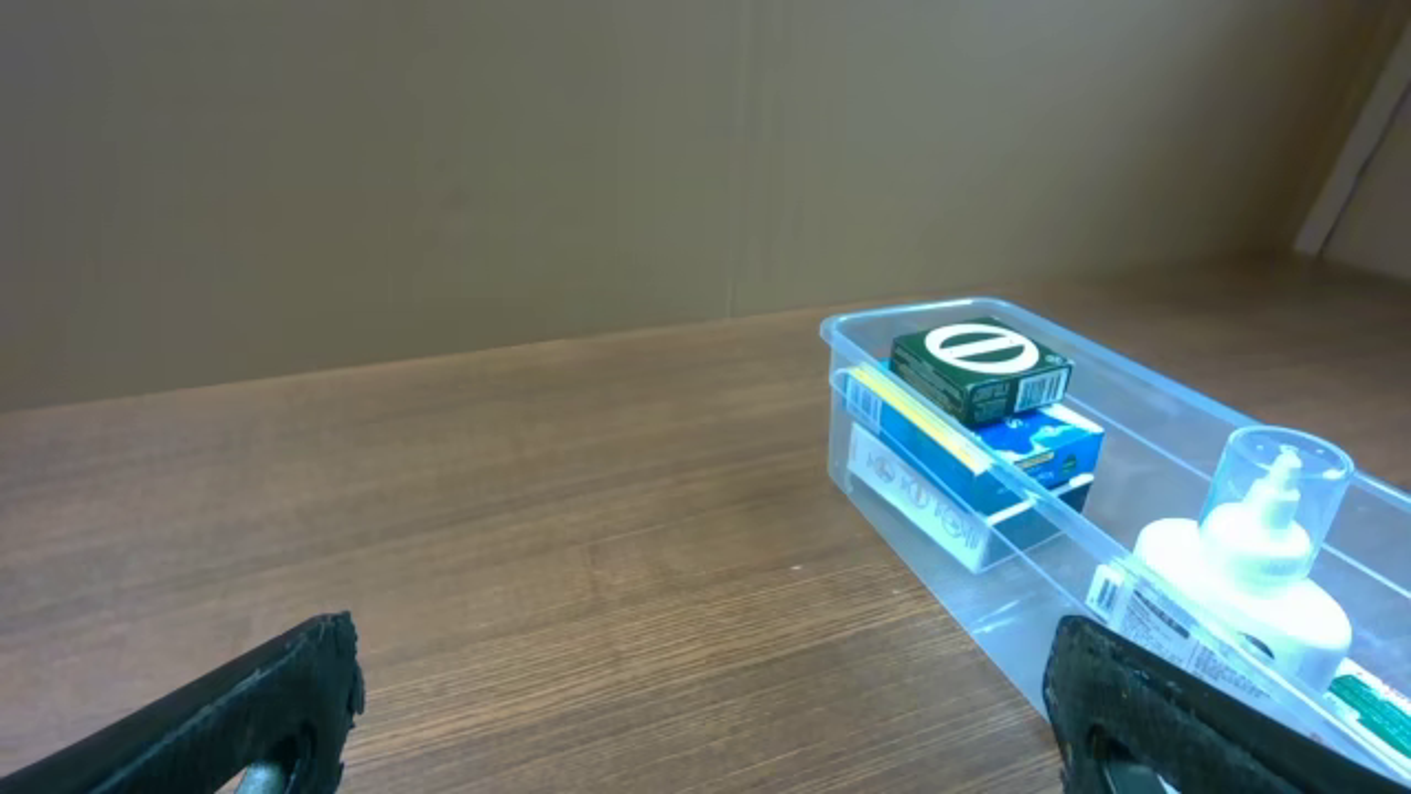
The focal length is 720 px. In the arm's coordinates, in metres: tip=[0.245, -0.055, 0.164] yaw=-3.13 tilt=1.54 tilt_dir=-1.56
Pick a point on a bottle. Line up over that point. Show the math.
Bottle: pixel (1231, 559)
Where the gripper would land: below the image
Error right in the image ≈ 0.164 m
Error up in the image ≈ 0.103 m
Image right, in the arm's axes = (cos(yaw), sin(yaw)) = (cos(-3.13), sin(-3.13)) = (-1.000, -0.012)
Image up, in the arm's axes = (-sin(yaw), cos(yaw)) = (0.012, -1.000)
Move = error right × image right + error up × image up = 0.164 × (-1.000, -0.012) + 0.103 × (0.012, -1.000) = (-0.163, -0.105) m
Target = tip + move = (0.245, -0.055) + (-0.163, -0.105) = (0.082, -0.160) m
Distance to move = √((-0.163)² + (-0.105)²) = 0.194 m
Already lined up (within 0.02 m)? 0.194 ≥ 0.02, so no
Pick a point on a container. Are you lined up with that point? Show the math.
Container: pixel (1061, 576)
Where the gripper would land: below the image
Error right in the image ≈ 0.132 m
Error up in the image ≈ 0.131 m
Image right, in the arm's axes = (cos(yaw), sin(yaw)) = (cos(-3.13), sin(-3.13)) = (-1.000, -0.012)
Image up, in the arm's axes = (-sin(yaw), cos(yaw)) = (0.012, -1.000)
Move = error right × image right + error up × image up = 0.132 × (-1.000, -0.012) + 0.131 × (0.012, -1.000) = (-0.130, -0.133) m
Target = tip + move = (0.245, -0.055) + (-0.130, -0.133) = (0.115, -0.188) m
Distance to move = √((-0.130)² + (-0.133)²) = 0.186 m
Lined up (within 0.02 m)? 0.186 ≥ 0.02, so no
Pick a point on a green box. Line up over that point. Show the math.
Green box: pixel (977, 367)
Where the gripper would land: below the image
Error right in the image ≈ 0.134 m
Error up in the image ≈ 0.249 m
Image right, in the arm's axes = (cos(yaw), sin(yaw)) = (cos(-3.13), sin(-3.13)) = (-1.000, -0.012)
Image up, in the arm's axes = (-sin(yaw), cos(yaw)) = (0.012, -1.000)
Move = error right × image right + error up × image up = 0.134 × (-1.000, -0.012) + 0.249 × (0.012, -1.000) = (-0.131, -0.251) m
Target = tip + move = (0.245, -0.055) + (-0.131, -0.251) = (0.114, -0.306) m
Distance to move = √((-0.131)² + (-0.251)²) = 0.283 m
Already lined up (within 0.02 m)? 0.283 ≥ 0.02, so no
